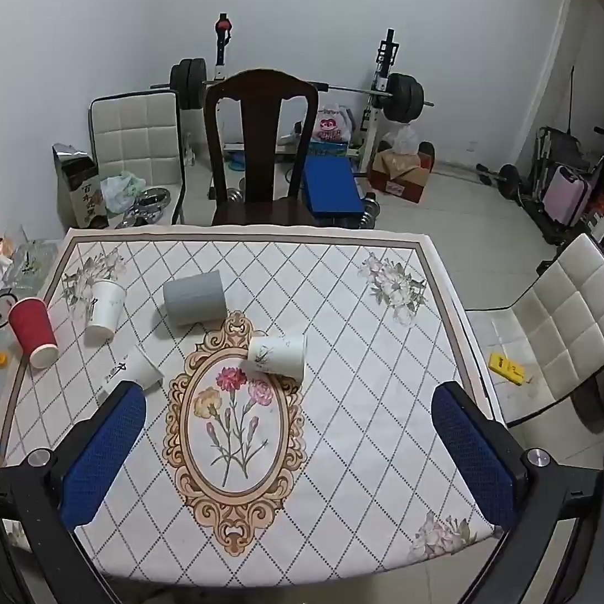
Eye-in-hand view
Question: What's the actual width across the large white paper cup at column 277, row 355?
A. 6 cm B. 3 cm C. 1 cm D. 12 cm
Answer: A

Question: What is the length of the large white paper cup at column 277, row 355 at its widest or tallest, whichever is longer?
A. 5 cm B. 8 cm
Answer: B

Question: Quick one: depth of the large white paper cup at column 277, row 355?
A. 50 cm B. 102 cm C. 24 cm
Answer: A

